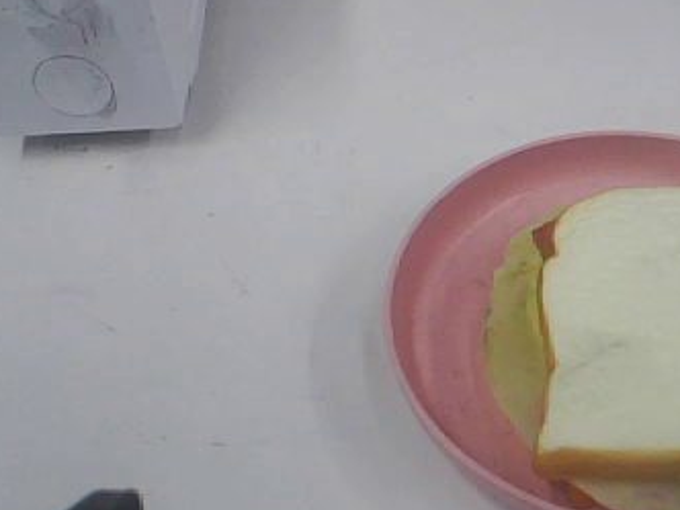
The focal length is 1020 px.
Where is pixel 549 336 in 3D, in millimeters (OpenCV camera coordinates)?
(78, 31, 376)

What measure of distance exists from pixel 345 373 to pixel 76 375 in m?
0.114

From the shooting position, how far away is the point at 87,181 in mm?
532

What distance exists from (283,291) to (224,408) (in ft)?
0.215

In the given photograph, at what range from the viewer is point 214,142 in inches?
21.40

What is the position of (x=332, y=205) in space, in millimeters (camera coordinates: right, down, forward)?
(-3, -24, 505)

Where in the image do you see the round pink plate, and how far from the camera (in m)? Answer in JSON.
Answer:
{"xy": [439, 285], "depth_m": 0.450}

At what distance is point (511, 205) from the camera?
47.4 cm

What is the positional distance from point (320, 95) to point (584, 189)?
16.2 centimetres

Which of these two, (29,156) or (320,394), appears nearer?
(320,394)

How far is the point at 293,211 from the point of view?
0.504 meters

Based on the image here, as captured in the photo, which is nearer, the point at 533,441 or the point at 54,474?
the point at 533,441

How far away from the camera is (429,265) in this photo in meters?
0.452

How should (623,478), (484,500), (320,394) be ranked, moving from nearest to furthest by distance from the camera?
(623,478)
(484,500)
(320,394)

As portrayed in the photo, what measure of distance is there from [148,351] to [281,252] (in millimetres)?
77

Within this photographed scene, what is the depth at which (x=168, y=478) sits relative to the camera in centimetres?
41.1

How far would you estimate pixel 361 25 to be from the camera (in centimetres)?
60.3

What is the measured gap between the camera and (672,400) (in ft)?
1.149
